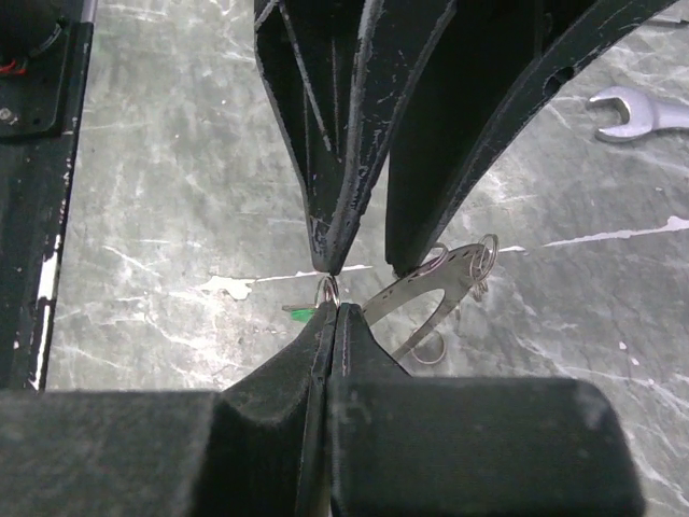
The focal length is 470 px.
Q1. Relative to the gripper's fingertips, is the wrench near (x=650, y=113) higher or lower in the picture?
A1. higher

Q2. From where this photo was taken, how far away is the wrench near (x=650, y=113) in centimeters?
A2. 31.7

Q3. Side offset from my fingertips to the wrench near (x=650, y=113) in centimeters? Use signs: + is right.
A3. +20.4

